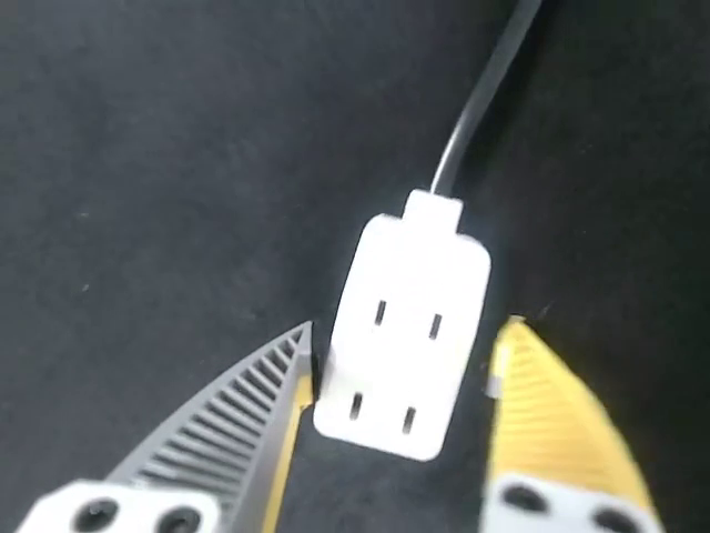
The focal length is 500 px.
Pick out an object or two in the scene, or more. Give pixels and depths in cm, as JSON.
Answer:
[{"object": "outlet socket", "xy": [405, 333], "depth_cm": 10.6}]

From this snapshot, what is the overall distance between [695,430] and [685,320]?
0.03 meters

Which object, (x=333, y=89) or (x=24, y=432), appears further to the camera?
(x=24, y=432)

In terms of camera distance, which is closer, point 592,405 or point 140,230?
point 592,405

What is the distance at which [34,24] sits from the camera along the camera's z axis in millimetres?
124

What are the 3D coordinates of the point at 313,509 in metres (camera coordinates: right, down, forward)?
(-0.008, 0.067, 0.138)

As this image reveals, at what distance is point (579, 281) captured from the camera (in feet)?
0.40

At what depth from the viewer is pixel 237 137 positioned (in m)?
0.12

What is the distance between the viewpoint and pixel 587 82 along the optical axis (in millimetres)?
114

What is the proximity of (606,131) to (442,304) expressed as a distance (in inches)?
2.18

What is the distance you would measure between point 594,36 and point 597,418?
8.1 cm

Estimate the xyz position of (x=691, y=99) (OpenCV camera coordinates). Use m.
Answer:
(0.077, -0.036, 0.112)

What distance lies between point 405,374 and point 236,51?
0.276 feet

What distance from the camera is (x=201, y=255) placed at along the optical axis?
129mm

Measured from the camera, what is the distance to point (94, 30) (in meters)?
0.12

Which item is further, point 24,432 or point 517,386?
point 24,432

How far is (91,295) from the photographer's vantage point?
13.4cm

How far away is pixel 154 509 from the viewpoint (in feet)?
0.23
